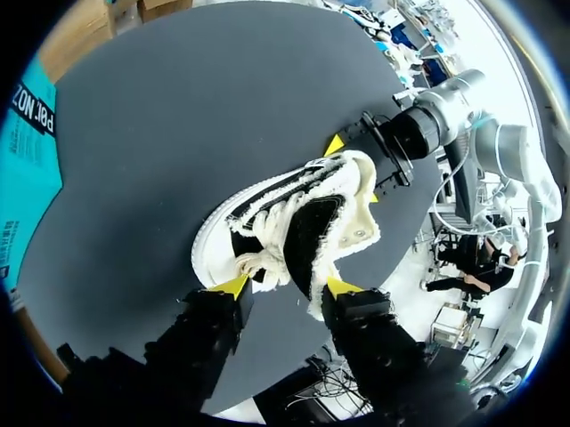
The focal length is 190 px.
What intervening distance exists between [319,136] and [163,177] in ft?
0.724

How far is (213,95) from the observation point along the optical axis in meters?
0.202

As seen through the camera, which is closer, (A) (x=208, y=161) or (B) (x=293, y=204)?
(B) (x=293, y=204)

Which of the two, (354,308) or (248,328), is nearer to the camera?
(354,308)

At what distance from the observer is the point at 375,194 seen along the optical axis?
0.844 ft

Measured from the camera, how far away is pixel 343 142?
0.265 meters

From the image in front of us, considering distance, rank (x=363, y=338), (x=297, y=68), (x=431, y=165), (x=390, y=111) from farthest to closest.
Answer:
(x=431, y=165)
(x=390, y=111)
(x=297, y=68)
(x=363, y=338)

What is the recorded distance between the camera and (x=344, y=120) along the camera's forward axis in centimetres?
29.1

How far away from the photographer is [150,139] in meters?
0.170

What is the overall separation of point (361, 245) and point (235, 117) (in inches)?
8.26

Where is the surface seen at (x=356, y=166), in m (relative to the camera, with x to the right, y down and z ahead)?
(0.100, -0.061, 0.252)

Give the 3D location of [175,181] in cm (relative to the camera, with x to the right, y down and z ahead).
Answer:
(-12.5, -3.1, 18.6)

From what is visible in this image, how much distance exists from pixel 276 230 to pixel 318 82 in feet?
0.903

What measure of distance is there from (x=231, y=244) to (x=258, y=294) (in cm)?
9.7

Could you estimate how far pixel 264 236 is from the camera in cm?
15.6

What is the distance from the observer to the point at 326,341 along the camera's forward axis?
0.869ft

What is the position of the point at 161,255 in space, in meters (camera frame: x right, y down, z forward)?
(-0.142, 0.053, 0.175)

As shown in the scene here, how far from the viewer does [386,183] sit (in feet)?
0.837

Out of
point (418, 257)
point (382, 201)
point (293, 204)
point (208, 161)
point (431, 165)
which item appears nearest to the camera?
point (293, 204)

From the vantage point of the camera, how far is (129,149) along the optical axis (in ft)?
0.521

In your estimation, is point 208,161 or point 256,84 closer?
point 208,161

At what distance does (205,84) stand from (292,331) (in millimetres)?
373

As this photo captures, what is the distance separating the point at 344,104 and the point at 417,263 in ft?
7.166
